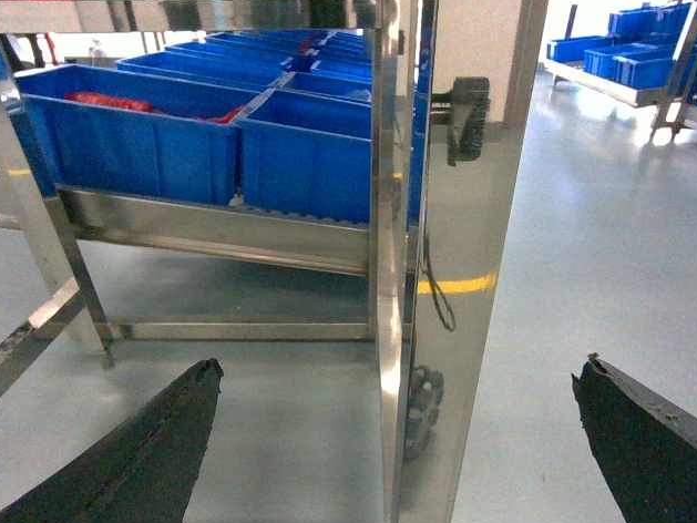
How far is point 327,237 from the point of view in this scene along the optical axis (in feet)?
2.856

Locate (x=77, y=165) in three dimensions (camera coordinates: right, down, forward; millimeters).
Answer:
(-524, -185, 864)

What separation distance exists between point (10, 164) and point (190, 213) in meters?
0.277

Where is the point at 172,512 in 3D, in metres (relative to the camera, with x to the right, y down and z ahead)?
(-0.034, 0.048, 0.083)

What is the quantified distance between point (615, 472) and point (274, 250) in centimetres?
83.3

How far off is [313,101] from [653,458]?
1135mm

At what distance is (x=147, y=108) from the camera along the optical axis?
108.5 centimetres

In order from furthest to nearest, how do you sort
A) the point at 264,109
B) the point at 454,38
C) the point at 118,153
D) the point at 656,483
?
1. the point at 264,109
2. the point at 118,153
3. the point at 454,38
4. the point at 656,483

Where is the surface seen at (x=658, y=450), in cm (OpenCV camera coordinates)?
(5.2, 3.2, 7.3)

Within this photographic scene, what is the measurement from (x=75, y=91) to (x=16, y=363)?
0.705 m

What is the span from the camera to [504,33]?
14.8 cm

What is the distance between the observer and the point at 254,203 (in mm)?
903

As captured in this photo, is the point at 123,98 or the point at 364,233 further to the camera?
the point at 123,98

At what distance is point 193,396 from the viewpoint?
90 mm

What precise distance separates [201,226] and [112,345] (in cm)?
36.4

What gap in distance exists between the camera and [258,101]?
961mm

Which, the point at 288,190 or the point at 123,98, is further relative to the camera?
the point at 123,98

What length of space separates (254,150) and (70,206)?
0.370 metres

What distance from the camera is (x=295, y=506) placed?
66.2cm

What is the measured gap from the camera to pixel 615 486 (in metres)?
0.086

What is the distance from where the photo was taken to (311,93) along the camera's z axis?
44.89 inches

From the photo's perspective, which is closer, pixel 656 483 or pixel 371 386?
pixel 656 483

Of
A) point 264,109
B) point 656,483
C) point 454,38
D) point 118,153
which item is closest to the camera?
point 656,483
